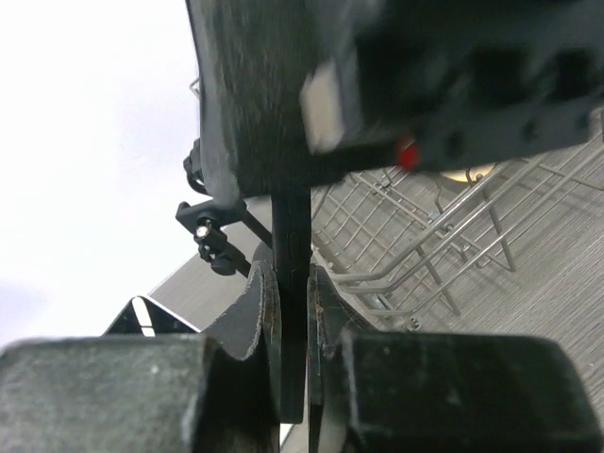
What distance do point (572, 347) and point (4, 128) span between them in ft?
2.570

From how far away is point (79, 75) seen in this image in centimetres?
58.2

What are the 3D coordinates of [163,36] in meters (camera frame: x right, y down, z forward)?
(-0.227, -0.314, 0.598)

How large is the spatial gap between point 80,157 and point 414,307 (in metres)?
0.595

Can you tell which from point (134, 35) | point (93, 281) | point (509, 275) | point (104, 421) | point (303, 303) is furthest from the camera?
point (93, 281)

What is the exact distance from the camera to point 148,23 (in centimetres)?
58.3

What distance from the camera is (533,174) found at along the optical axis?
408 millimetres

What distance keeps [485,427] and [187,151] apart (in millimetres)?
724

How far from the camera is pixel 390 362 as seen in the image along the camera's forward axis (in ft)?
0.108

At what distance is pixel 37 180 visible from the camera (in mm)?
627

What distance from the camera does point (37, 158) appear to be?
0.612 meters

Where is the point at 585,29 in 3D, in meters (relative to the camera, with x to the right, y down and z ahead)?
(0.045, -0.032, 0.059)

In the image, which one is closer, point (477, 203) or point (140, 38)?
point (477, 203)

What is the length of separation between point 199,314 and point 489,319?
0.438 meters

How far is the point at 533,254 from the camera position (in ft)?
1.156

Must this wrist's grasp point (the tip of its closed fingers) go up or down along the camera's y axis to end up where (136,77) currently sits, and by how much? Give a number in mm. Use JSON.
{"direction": "up", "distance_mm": 269}

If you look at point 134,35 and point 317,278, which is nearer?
point 317,278

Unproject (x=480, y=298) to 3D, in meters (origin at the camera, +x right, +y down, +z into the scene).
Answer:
(0.172, 0.068, 0.356)

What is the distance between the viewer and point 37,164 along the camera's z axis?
2.021 ft

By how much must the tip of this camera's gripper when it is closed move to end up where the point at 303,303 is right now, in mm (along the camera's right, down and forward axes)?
(4, 6, -32)

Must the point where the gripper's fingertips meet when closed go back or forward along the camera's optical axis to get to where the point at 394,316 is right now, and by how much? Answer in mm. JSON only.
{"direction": "forward", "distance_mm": 249}

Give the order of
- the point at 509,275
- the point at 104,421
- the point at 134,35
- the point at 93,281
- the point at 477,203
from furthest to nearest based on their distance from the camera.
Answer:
the point at 93,281, the point at 134,35, the point at 477,203, the point at 509,275, the point at 104,421

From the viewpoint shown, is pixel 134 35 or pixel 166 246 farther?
pixel 166 246

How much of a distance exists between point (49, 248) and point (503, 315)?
0.745 m

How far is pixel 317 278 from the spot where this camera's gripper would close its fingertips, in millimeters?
29

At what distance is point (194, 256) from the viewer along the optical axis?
29.16 inches

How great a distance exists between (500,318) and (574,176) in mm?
174
